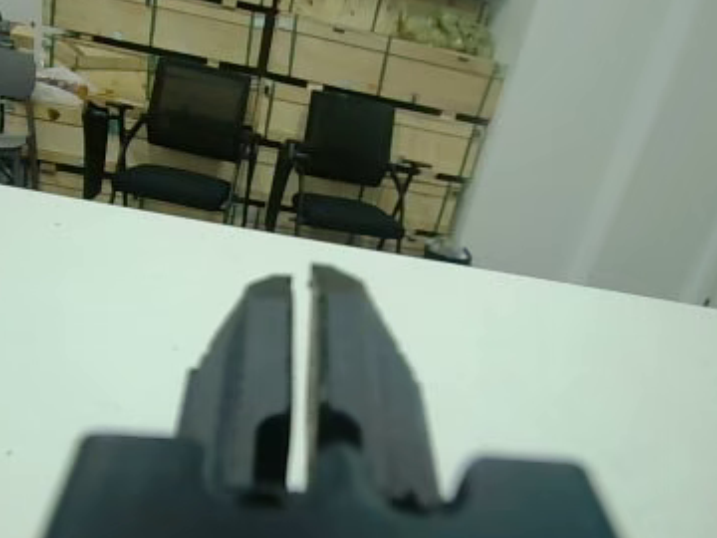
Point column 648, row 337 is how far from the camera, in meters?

That's 0.598 m.

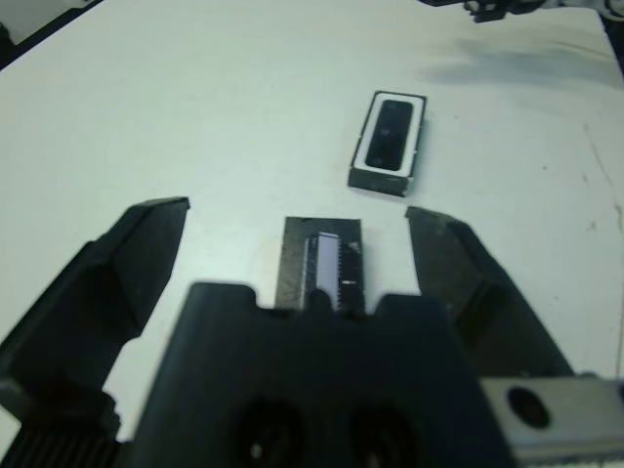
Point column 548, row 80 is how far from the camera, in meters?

That's 0.320 m.

